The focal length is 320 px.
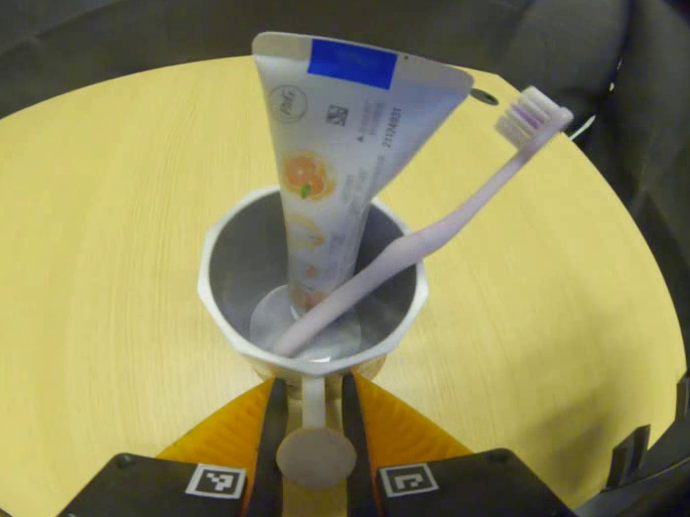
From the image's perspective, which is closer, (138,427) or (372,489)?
(372,489)

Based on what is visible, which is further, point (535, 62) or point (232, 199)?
point (535, 62)

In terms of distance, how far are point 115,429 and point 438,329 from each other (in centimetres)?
22.7

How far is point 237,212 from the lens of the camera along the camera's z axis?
114mm

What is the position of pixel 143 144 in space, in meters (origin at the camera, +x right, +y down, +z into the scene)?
(-0.206, -0.136, 0.261)

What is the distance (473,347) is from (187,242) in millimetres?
222

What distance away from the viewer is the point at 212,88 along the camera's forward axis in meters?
0.33

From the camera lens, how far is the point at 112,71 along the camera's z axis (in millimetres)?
360

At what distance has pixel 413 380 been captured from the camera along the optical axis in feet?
0.60

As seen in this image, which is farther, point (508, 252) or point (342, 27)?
point (342, 27)

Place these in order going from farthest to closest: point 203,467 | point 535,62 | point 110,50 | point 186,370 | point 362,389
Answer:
point 535,62, point 110,50, point 186,370, point 362,389, point 203,467

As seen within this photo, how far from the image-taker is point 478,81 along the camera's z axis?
430mm

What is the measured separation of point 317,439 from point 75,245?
25.4cm

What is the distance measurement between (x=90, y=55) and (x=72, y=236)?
0.46 metres

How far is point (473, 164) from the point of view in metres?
0.30

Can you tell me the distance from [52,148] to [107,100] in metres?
0.12

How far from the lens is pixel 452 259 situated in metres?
0.23

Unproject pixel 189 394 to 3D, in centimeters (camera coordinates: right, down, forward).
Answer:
(-9.1, 9.4, 15.8)

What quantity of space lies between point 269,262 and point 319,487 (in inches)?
4.63

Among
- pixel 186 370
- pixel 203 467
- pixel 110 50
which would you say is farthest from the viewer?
pixel 110 50

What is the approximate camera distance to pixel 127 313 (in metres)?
0.18

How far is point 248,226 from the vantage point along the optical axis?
4.90 inches

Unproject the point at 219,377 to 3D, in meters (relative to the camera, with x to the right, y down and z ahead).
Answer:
(-0.073, 0.082, 0.168)
